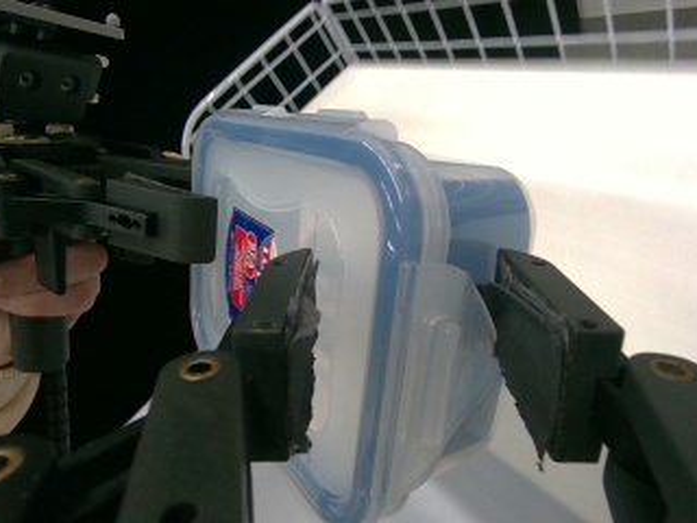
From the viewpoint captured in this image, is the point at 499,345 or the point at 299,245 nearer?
the point at 499,345

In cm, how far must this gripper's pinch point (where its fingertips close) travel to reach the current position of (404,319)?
2.7

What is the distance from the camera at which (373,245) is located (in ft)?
0.292

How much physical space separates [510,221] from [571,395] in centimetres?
5.3

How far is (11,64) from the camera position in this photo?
191 millimetres

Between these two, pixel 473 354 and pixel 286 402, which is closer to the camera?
pixel 286 402

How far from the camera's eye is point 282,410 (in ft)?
0.232

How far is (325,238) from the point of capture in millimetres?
105

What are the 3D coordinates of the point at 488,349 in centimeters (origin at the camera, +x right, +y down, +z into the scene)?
(3.1, 2.0, 10.4)

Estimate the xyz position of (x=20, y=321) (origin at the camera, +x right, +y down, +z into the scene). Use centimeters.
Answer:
(-15.3, 2.8, 22.5)

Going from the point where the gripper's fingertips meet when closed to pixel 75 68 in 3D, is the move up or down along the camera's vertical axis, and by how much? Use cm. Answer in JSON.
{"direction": "up", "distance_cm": 9.3}

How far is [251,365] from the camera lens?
0.070 meters

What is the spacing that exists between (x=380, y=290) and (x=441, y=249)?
13mm

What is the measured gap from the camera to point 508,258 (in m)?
0.093

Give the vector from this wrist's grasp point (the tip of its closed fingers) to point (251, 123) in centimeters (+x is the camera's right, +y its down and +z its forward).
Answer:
(-4.3, -5.0, 3.9)

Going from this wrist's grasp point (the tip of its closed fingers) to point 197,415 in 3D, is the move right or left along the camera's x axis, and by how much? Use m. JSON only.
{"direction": "left", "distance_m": 0.031}

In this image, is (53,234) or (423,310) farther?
(53,234)

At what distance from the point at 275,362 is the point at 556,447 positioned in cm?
4.6

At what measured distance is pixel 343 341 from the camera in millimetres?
98

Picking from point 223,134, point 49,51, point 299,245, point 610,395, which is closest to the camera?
point 610,395

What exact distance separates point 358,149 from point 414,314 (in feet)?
0.111

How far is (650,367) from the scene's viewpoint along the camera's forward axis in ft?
0.215

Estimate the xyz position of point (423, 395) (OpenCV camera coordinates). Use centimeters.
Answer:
(1.5, 2.6, 9.1)

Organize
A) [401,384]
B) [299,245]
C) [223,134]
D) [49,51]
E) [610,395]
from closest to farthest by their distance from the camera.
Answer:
1. [610,395]
2. [401,384]
3. [299,245]
4. [223,134]
5. [49,51]

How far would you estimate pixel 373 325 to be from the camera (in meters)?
0.088

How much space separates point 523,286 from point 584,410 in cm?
2.4

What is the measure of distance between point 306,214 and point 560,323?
0.065 metres
